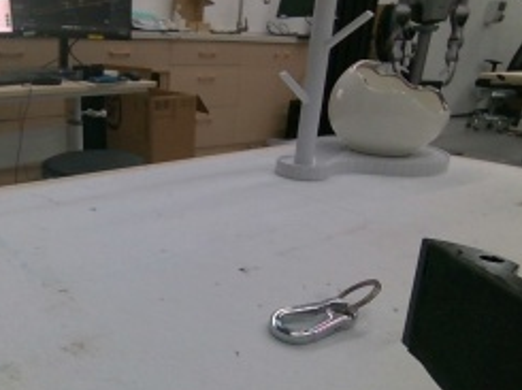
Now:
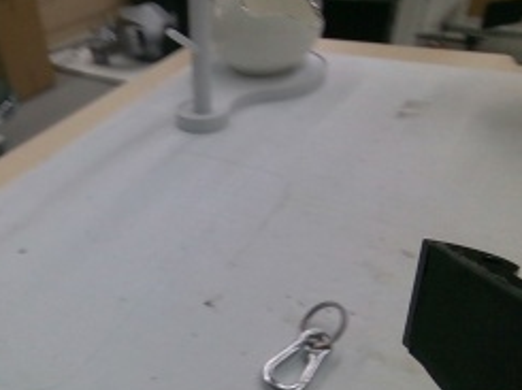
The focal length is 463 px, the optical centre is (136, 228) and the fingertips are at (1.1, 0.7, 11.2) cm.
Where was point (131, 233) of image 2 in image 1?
[194, 219]
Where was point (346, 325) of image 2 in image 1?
[374, 302]
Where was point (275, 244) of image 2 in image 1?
[333, 250]
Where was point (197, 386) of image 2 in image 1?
[200, 313]
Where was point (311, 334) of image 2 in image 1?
[337, 302]
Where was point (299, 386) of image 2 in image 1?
[305, 332]
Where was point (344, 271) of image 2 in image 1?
[393, 281]
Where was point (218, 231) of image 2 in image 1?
[279, 233]
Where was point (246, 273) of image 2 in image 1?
[291, 261]
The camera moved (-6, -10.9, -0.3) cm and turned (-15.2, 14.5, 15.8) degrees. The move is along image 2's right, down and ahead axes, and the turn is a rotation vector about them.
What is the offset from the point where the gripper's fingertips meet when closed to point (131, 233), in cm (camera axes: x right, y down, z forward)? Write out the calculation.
In image 1: (194, 219)
Lens distortion: small
Corrected for the turn = (194, 219) rotated by (15.2, -14.5, -15.8) degrees = (54, 93)
Shift in y = 93 - 233 = -140 px
Pixels from centre = 93 - 228 = -135 px
Depth = (focal length · move down - pixels from centre · move ahead) / shift = (463 · (-10.9) - (-135) · (-0.3)) / (-140) = (-5046.7 - 40.5) / (-140) = -5087.2 / (-140) = 36.3 cm
Right of the camera = (x - centre x) · depth / focal length = (131 - 136) · 36.3 / 463 = -0.4 cm
Down from the camera = (y - centre y) · depth / focal length = (233 - 228) · 36.3 / 463 = 0.4 cm
From the fingertips = (right, down, depth) - fingertips = (-0.4, 0.4, 36.3) - (1.1, 0.7, 11.2) = (-1.5, -0.3, 25.1) cm
Would closing now pinch that exact spot? no
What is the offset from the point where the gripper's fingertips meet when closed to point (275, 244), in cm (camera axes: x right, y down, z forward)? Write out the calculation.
In image 1: (333, 250)
Lens distortion: small
Corrected for the turn = (333, 250) rotated by (15.2, -14.5, -15.8) degrees = (193, 92)
Shift in y = 92 - 244 = -152 px
Pixels from centre = 92 - 228 = -136 px
Depth = (focal length · move down - pixels from centre · move ahead) / shift = (463 · (-10.9) - (-136) · (-0.3)) / (-152) = (-5046.7 - 40.8) / (-152) = -5087.5 / (-152) = 33.5 cm
Right of the camera = (x - centre x) · depth / focal length = (275 - 136) · 33.5 / 463 = 10.1 cm
Down from the camera = (y - centre y) · depth / focal length = (244 - 228) · 33.5 / 463 = 1.2 cm
From the fingertips = (right, down, depth) - fingertips = (10.1, 1.2, 33.5) - (1.1, 0.7, 11.2) = (9.0, 0.5, 22.3) cm
Would closing now pinch that exact spot? no
